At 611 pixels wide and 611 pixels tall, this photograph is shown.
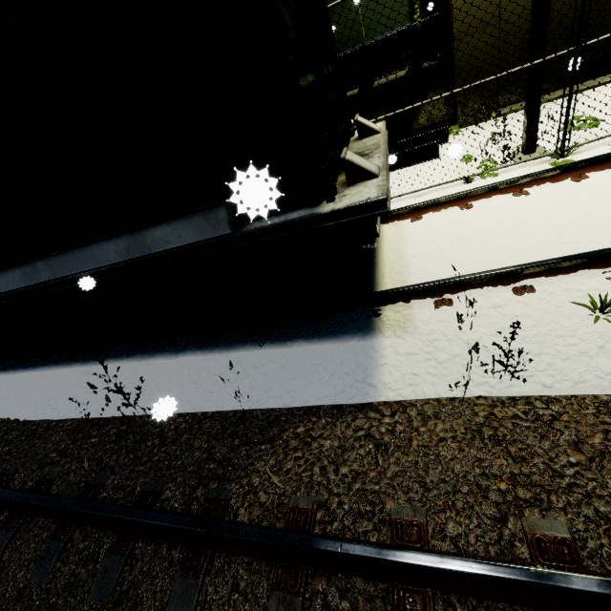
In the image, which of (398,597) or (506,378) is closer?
(398,597)

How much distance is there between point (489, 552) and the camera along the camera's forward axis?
1686mm

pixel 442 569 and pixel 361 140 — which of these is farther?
pixel 361 140

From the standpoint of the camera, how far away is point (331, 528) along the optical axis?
2.02 meters

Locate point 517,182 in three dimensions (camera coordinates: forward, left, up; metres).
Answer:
(4.40, -3.06, 1.77)

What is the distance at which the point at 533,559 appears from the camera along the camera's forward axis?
5.22ft

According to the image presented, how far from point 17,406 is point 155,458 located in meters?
3.38

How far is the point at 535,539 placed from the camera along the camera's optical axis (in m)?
1.62

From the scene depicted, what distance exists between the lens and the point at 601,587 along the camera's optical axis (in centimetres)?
133

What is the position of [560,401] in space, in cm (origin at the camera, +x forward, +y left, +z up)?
(226, -189, -71)

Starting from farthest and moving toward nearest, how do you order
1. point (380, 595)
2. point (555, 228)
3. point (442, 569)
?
point (555, 228)
point (380, 595)
point (442, 569)

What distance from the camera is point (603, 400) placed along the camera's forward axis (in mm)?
2176

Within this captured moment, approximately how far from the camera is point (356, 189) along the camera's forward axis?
2578 mm

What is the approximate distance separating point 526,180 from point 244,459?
513 cm

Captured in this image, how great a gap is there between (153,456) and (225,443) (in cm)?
78

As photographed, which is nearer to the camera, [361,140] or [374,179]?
[374,179]

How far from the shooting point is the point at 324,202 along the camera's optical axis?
259 cm

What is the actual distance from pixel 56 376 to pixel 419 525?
543cm

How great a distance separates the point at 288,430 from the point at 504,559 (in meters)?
1.69

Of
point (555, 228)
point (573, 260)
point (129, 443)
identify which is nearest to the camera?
point (573, 260)

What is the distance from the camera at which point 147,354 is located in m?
4.31

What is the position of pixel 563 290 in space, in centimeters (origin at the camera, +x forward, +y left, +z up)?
(280, -237, 14)

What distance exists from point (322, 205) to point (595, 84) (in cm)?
928
